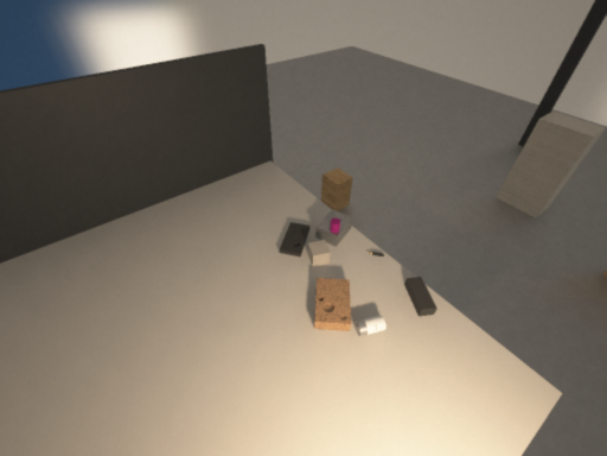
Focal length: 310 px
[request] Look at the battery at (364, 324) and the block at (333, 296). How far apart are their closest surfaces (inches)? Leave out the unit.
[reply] 0.4
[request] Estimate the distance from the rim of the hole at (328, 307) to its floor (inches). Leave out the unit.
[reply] 0.3
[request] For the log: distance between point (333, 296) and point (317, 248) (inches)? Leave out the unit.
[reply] 5.6
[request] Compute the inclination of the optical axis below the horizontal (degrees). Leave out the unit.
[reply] 44
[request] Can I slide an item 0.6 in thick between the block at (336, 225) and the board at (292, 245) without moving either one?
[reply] yes
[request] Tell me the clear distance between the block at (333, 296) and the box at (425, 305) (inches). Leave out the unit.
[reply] 5.7
